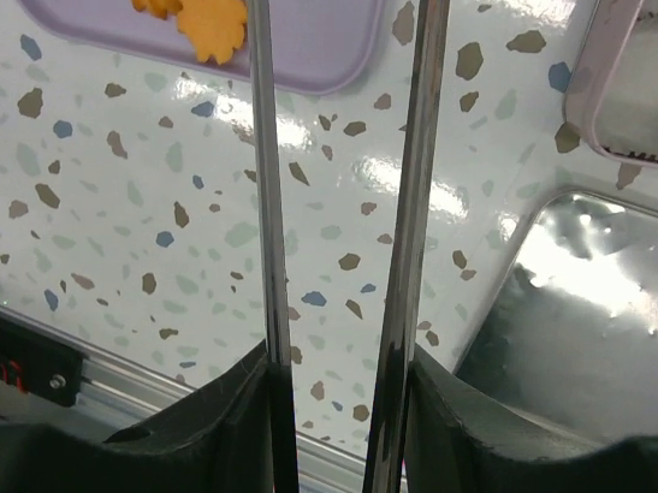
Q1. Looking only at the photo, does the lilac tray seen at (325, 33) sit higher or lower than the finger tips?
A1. higher

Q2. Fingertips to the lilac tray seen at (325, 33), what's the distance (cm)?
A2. 19.8 cm

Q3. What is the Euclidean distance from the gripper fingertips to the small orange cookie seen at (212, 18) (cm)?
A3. 21.3 cm

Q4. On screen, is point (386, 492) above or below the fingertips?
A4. below

